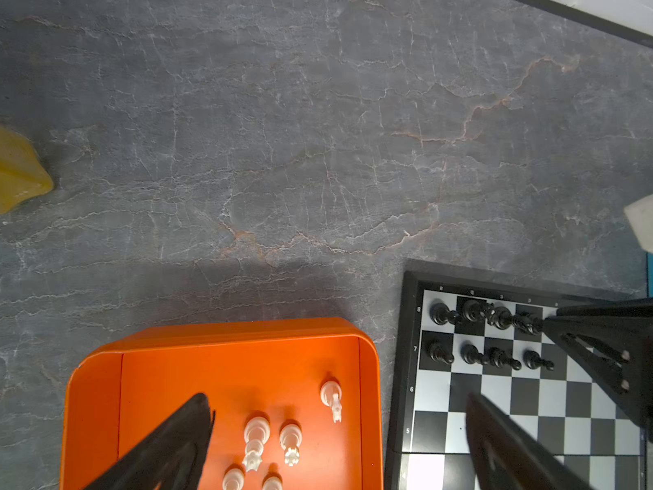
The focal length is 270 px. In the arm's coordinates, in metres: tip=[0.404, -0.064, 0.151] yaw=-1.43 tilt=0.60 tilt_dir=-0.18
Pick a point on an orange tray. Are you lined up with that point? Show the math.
Orange tray: at (258, 366)
Spot straight below the gripper: (301, 330)
Offset right in the image ≈ -0.035 m
Offset up in the image ≈ -0.025 m
Image right, in the arm's axes = (cos(yaw), sin(yaw)) = (cos(-1.43), sin(-1.43)) = (0.140, -0.990)
Image up, in the arm's axes = (-sin(yaw), cos(yaw)) = (0.990, 0.140)
Move = offset right * image right + offset up * image up = -0.035 * (0.140, -0.990) + (-0.025) * (0.990, 0.140) = (-0.030, 0.031) m
Target = tip + move = (0.404, -0.064) + (-0.030, 0.031) = (0.374, -0.033) m
Distance to move = sqrt((-0.030)^2 + 0.031^2) = 0.043 m
Lined up (within 0.02 m)? 0.043 >= 0.02, so no
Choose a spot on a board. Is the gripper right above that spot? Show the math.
Board: at (558, 405)
Spot straight below the gripper: (301, 330)
Offset right in the image ≈ 0.245 m
Offset up in the image ≈ -0.075 m
Image right, in the arm's axes = (cos(yaw), sin(yaw)) = (cos(-1.43), sin(-1.43)) = (0.140, -0.990)
Image up, in the arm's axes = (-sin(yaw), cos(yaw)) = (0.990, 0.140)
Move = offset right * image right + offset up * image up = 0.245 * (0.140, -0.990) + (-0.075) * (0.990, 0.140) = (-0.040, -0.253) m
Target = tip + move = (0.404, -0.064) + (-0.040, -0.253) = (0.364, -0.317) m
Distance to move = sqrt((-0.040)^2 + (-0.253)^2) = 0.256 m
Lined up (within 0.02 m)? 0.256 >= 0.02, so no
